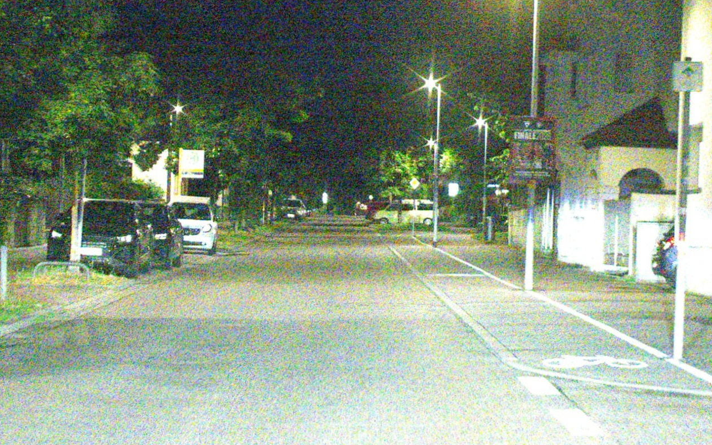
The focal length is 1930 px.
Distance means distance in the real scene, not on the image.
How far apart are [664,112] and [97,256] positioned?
15743mm

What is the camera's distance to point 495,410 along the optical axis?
14407 mm

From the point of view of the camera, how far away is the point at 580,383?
54.2 feet

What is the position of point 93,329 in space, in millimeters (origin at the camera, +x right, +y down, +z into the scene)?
(-3071, 1252, 22658)

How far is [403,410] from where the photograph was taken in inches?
563

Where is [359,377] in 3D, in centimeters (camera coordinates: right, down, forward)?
(3, 135, 1689)

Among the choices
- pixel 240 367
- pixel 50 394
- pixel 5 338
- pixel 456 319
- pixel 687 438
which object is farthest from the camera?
pixel 456 319

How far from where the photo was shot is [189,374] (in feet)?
56.4

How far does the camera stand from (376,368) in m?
18.0

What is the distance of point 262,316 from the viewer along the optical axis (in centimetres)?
2541

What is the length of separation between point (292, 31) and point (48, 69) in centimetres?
4235

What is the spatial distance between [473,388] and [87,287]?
16.4 metres

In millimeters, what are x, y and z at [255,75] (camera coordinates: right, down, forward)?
(-3597, -5253, 69221)

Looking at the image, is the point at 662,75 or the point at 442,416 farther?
the point at 662,75

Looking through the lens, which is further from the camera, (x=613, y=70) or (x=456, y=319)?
(x=613, y=70)

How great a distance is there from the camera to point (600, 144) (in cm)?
4910

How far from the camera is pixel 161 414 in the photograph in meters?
14.1

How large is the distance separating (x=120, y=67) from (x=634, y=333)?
49.8 ft

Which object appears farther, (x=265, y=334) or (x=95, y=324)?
(x=95, y=324)

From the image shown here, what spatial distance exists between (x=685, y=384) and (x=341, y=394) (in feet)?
9.78

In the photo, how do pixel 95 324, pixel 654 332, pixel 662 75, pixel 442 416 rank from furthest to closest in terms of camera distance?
pixel 662 75, pixel 95 324, pixel 654 332, pixel 442 416

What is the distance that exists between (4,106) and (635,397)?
1146 centimetres

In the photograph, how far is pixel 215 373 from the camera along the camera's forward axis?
1721 centimetres
